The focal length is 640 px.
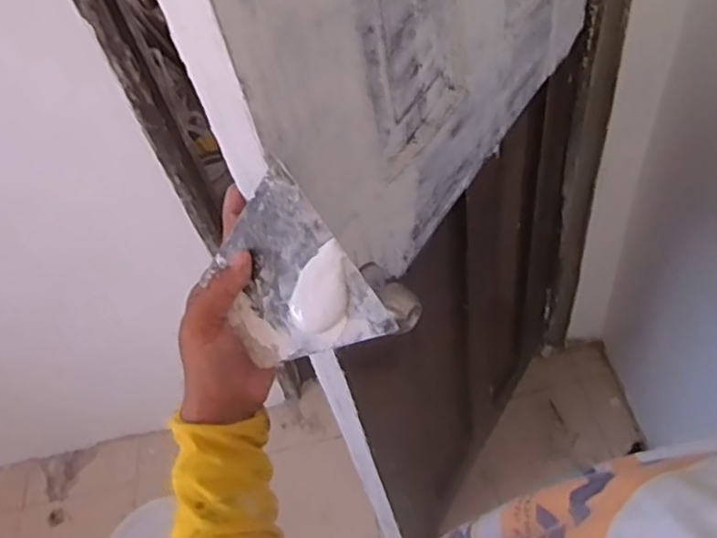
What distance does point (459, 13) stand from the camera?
0.651 meters

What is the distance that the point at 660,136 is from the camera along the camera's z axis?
1.254 meters

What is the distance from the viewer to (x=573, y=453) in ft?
5.565

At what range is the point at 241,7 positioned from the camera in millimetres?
385

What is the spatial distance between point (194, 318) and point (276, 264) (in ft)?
0.223

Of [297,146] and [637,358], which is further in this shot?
[637,358]

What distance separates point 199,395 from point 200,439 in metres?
0.030

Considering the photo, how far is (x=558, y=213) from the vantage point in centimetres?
143.9

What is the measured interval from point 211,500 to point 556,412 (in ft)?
4.940

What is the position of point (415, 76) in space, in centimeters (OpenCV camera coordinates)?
(5.6, -18.9, 62.4)

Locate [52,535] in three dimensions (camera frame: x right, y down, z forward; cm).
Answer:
(-86.3, 75.4, 187.6)

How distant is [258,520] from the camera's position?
46.6cm

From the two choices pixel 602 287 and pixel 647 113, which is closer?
pixel 647 113

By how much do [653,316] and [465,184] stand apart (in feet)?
2.983

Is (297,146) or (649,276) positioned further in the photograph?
(649,276)

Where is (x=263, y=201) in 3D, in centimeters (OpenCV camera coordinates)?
(-6.8, -4.8, 46.7)

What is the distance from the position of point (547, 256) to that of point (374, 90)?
1.095m

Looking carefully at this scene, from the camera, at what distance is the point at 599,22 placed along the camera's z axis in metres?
1.025

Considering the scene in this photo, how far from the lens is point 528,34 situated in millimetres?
850

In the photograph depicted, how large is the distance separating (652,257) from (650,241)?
42mm

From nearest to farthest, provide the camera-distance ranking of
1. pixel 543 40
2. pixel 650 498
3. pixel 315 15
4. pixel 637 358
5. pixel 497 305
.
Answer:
pixel 650 498, pixel 315 15, pixel 543 40, pixel 497 305, pixel 637 358

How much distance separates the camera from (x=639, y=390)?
1.643 meters

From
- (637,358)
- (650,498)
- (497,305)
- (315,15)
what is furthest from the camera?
(637,358)
